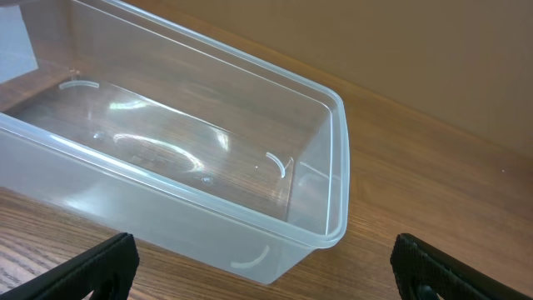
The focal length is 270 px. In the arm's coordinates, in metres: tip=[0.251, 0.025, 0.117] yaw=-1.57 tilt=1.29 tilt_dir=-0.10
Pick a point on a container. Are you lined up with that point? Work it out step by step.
Container: pixel (169, 137)
Spot straight below the gripper: below the picture
Offset right in the picture ≈ -0.068 m
Offset up in the picture ≈ 0.181 m
Picture right, in the arm's axes = (cos(yaw), sin(yaw)) = (cos(-1.57), sin(-1.57)) = (0.001, -1.000)
Picture up, in the arm's axes = (-sin(yaw), cos(yaw)) = (1.000, 0.001)
Move = offset right * picture right + offset up * picture up = -0.068 * (0.001, -1.000) + 0.181 * (1.000, 0.001) = (0.181, 0.068) m
Goal = tip + move = (0.251, 0.025) + (0.181, 0.068) = (0.432, 0.093) m
Length of the move = sqrt(0.181^2 + 0.068^2) = 0.193 m
Lined up (within 0.02 m)? 0.193 >= 0.02, so no
